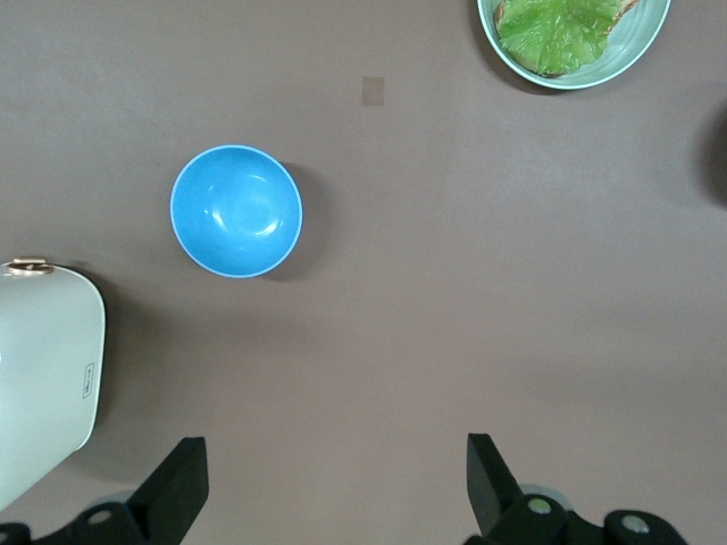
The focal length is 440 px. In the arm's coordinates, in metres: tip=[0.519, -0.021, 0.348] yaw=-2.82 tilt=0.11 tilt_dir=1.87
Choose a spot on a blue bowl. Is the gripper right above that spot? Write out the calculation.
Blue bowl: pixel (235, 207)
Where the gripper would land: (359, 270)
Gap right in the image: about -0.135 m
Gap up in the image: about 0.077 m
Image right, in the arm's axes = (cos(yaw), sin(yaw)) = (cos(-2.82), sin(-2.82)) = (-0.949, -0.316)
Image up, in the arm's axes = (-sin(yaw), cos(yaw)) = (0.316, -0.949)
Move = gap right * image right + gap up * image up = -0.135 * (-0.949, -0.316) + 0.077 * (0.316, -0.949) = (0.152, -0.030) m
New position = tip + move = (0.519, -0.021) + (0.152, -0.030) = (0.671, -0.051) m
Length of the move = sqrt(0.152^2 + (-0.030)^2) = 0.155 m
Lined up (within 0.02 m)? 0.155 >= 0.02, so no
